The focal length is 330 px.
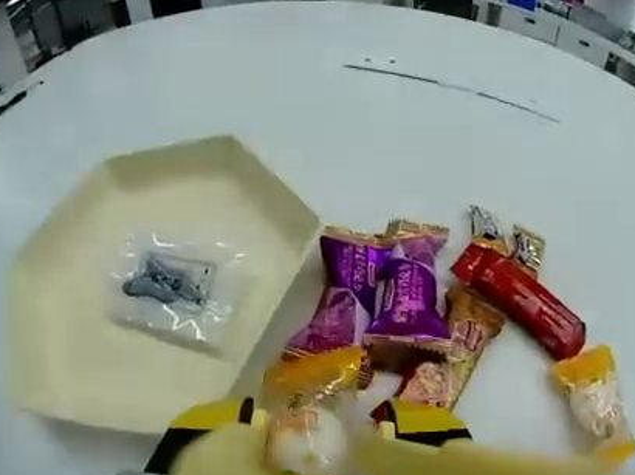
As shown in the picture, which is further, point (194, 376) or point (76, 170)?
point (76, 170)

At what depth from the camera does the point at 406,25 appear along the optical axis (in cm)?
58.6

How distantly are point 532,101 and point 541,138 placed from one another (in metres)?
0.110

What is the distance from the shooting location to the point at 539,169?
0.245m

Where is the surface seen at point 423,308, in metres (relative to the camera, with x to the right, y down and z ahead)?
(0.049, 0.033, 0.143)

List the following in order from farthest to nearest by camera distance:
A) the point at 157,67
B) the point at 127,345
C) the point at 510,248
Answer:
the point at 157,67
the point at 510,248
the point at 127,345

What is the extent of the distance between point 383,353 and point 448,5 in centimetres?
324.7

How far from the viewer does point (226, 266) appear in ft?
0.586

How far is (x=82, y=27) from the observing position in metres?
3.649

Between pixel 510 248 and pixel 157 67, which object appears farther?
pixel 157 67

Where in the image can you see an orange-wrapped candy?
[308,440]

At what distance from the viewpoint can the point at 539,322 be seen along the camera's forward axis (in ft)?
0.465

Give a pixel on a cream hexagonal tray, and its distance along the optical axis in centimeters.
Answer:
(84, 339), 15.3 centimeters

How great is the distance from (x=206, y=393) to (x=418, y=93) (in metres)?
0.354

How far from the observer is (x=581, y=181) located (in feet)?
0.772

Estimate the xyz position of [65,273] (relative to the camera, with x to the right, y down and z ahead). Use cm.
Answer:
(-18.2, 2.3, 18.5)

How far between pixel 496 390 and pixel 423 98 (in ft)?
1.000

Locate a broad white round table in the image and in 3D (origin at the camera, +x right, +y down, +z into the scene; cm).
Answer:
(293,76), at (-3.0, -20.4, 37.8)

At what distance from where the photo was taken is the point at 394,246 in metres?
0.174

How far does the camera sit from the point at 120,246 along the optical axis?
0.654 ft
